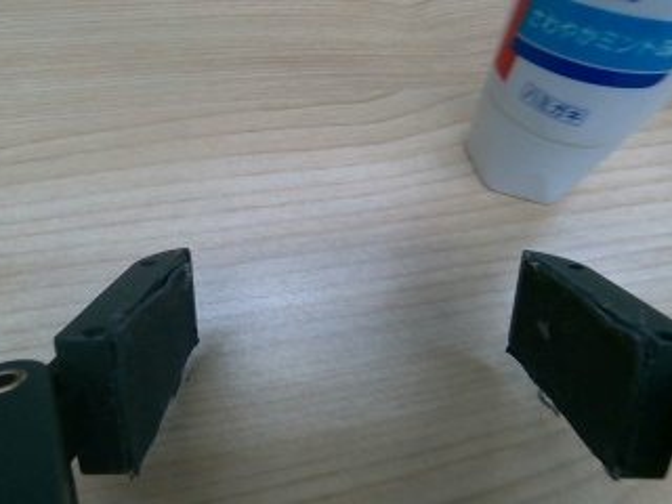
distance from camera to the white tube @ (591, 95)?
10.1 centimetres
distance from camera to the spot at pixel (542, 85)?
10.5 centimetres
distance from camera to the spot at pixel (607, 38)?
9.1 centimetres
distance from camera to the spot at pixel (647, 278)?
12.6 centimetres
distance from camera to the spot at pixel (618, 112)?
10.3 centimetres
